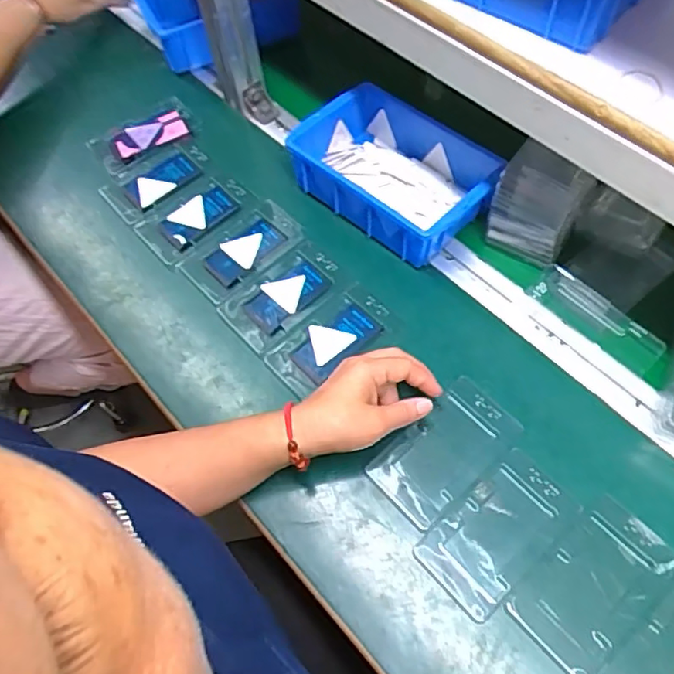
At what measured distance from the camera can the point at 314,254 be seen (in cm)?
62.0

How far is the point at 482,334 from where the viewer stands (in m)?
0.579

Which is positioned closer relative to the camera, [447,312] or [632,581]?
[632,581]

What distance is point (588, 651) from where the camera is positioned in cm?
44.2

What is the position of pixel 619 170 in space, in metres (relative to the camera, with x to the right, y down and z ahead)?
(0.201, -0.118, 0.421)

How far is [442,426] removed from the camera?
531 millimetres

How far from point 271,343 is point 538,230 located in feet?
0.957

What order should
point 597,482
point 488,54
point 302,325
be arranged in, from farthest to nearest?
point 302,325 → point 597,482 → point 488,54

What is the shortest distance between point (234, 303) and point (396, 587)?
305 mm

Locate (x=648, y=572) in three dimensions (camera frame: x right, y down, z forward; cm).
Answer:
(24.2, 18.3, 45.9)

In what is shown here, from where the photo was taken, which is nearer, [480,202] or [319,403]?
[319,403]

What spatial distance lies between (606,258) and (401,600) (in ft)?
1.259

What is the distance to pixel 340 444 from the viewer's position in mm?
473

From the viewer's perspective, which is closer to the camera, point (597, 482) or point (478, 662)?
point (478, 662)

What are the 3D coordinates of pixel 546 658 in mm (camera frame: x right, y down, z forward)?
(156, 241, 442)

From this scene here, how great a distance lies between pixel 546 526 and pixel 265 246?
0.390 m

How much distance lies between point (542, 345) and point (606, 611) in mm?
237

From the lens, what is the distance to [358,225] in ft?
2.081

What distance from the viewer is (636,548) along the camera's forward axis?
46.7 cm

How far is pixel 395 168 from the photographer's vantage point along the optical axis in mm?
658

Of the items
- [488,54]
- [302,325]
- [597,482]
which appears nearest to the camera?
[488,54]

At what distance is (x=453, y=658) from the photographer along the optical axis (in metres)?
0.447

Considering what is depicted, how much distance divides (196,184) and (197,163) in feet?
0.100
